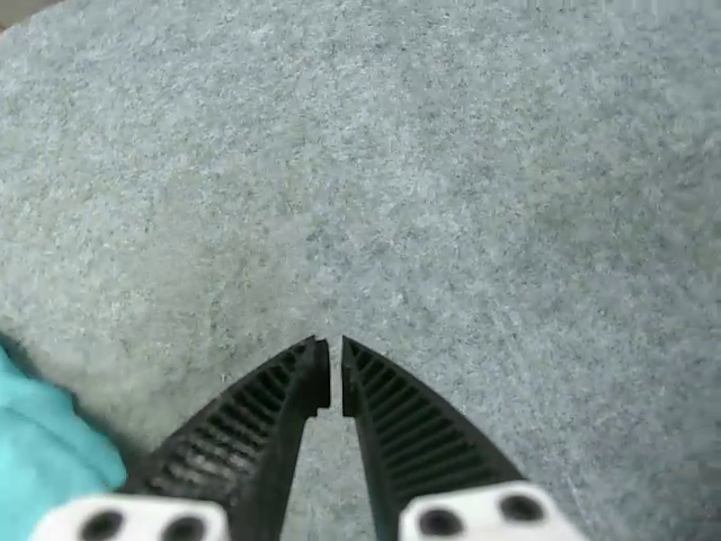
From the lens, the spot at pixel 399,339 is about 27 centimetres away.
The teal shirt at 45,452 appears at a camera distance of 23 centimetres.
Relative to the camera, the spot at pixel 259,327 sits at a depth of 29 centimetres.
